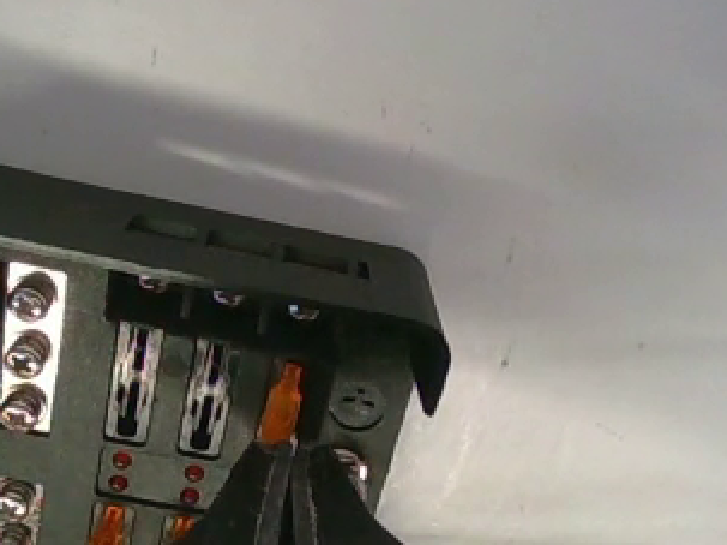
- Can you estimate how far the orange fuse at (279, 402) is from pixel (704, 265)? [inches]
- 3.2 in
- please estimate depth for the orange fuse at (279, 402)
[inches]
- 5.9 in
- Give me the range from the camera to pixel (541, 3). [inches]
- 6.1 in
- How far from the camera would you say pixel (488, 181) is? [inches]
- 6.5 in
